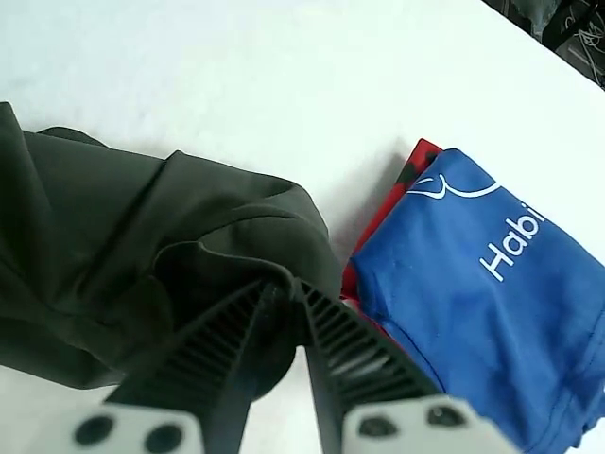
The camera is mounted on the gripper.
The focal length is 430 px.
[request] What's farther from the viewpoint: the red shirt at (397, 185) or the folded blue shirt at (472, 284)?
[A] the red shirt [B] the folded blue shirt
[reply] A
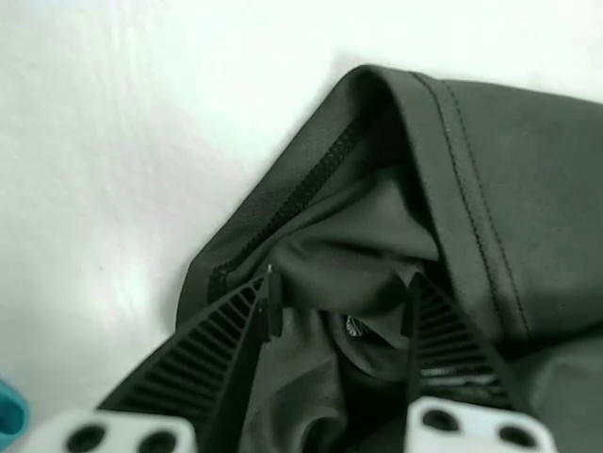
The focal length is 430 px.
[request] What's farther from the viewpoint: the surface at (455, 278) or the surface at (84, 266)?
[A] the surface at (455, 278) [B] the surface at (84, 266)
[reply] B
